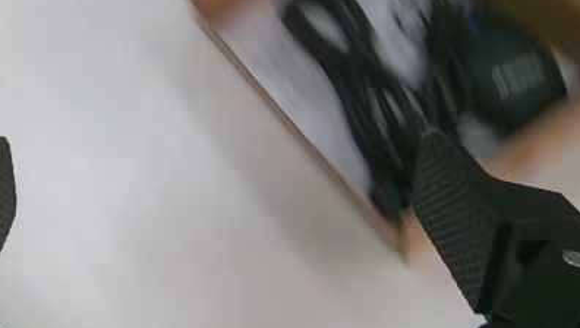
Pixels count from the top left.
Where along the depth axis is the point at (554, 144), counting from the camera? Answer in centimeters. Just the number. 39.4
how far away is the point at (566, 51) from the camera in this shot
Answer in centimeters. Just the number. 44.8
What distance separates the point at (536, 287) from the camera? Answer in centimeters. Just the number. 10.0
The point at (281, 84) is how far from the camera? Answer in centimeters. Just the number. 47.0
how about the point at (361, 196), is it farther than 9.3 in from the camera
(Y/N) Y.
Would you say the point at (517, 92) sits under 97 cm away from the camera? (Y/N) Y.
